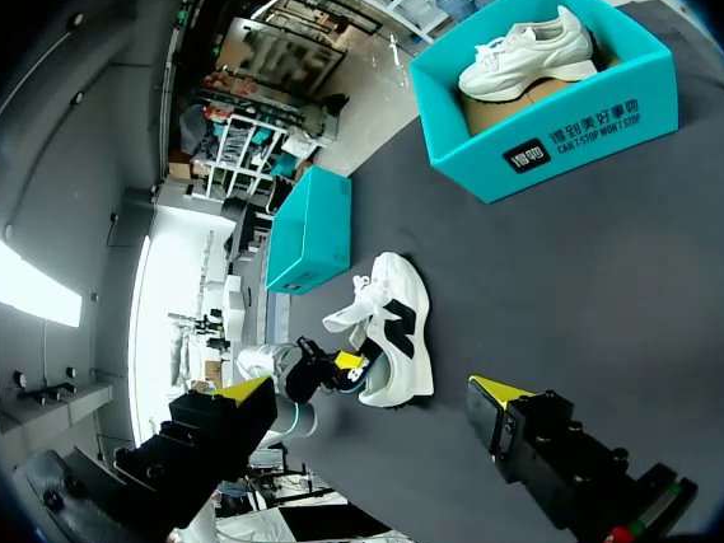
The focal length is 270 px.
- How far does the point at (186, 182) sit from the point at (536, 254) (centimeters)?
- Around 572.3 centimeters, point to point.
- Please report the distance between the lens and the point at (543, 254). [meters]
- It's about 0.302 meters away.
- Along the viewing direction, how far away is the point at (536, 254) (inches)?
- Close to 12.3 inches.
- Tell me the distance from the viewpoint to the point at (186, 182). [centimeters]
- Somewhere near 427.3 centimeters.
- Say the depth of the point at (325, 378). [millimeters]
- Depth: 466 millimeters.
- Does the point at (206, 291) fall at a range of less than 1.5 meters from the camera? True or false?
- False.
